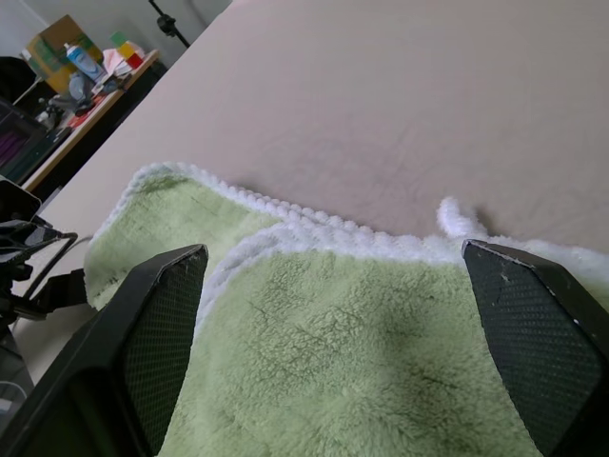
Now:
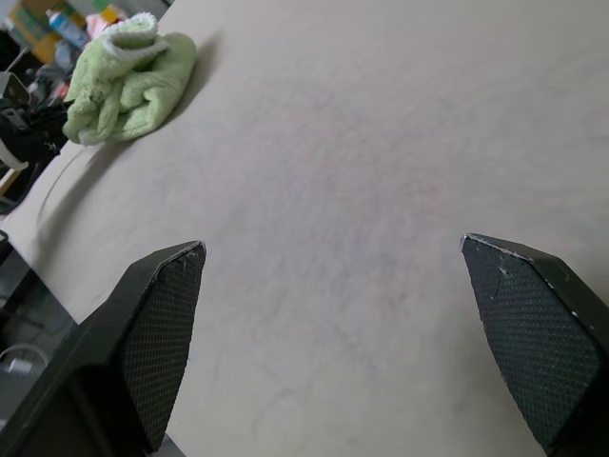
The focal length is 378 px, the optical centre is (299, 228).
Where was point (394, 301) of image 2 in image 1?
out of view
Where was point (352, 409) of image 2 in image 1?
out of view
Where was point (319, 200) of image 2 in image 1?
hidden
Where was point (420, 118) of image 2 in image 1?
[546, 212]
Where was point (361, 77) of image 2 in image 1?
[440, 144]
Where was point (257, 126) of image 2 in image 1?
[300, 191]
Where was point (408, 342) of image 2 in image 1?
out of view
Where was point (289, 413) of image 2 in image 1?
out of view
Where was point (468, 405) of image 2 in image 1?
out of view
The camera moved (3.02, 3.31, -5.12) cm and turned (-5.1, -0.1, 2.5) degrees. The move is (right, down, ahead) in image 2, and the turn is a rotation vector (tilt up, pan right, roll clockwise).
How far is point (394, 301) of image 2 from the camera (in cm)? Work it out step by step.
Match in image 1: out of view, so can't triangulate
Estimated depth ≈ 14.5 cm
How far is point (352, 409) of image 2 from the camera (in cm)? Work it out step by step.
Match in image 1: out of view, so can't triangulate
Estimated depth ≈ 13.5 cm
